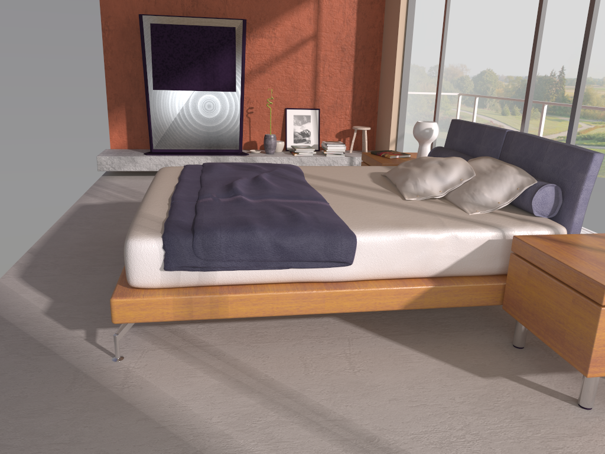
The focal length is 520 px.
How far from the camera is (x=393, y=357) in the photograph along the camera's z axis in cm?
249

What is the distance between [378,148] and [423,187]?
397 cm

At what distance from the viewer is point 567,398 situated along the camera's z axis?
7.28 feet

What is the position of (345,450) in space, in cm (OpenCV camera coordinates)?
(16, 80, 187)

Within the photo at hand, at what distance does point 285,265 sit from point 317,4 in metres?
5.09

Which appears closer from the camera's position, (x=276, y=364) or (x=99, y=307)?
(x=276, y=364)

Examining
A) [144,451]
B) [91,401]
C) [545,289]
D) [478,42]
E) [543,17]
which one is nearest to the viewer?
[144,451]

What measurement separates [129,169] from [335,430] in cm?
496

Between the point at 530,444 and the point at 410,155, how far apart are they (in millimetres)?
3349

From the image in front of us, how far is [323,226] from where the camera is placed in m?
2.51

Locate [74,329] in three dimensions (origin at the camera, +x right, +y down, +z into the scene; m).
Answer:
(-1.16, 0.52, 2.66)

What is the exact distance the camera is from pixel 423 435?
6.44ft

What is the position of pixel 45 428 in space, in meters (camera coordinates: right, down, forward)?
(-0.95, 0.74, 1.93)

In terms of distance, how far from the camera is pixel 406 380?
231 centimetres

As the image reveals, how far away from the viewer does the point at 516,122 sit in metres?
21.4

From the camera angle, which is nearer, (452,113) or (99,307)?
(99,307)

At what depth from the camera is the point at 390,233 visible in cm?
253

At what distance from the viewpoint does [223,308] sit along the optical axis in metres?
2.41

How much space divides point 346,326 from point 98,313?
4.41ft

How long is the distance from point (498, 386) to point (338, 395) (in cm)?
71

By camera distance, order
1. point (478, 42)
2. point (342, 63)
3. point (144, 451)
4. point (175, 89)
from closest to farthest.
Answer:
point (144, 451), point (175, 89), point (342, 63), point (478, 42)

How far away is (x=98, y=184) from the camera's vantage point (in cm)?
589

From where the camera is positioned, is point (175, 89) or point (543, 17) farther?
point (175, 89)
